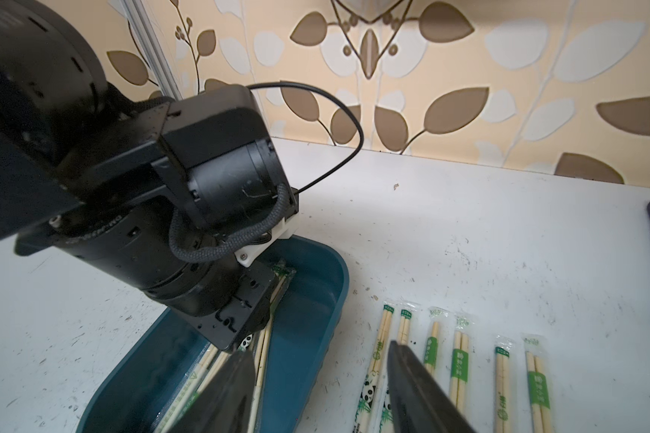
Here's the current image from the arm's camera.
[request] What distance lies between the dark teal plastic tray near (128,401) and the tips of the gripper? I need it in inches.
[reply] The straight-line distance between the gripper tips and the dark teal plastic tray is 9.8 inches.
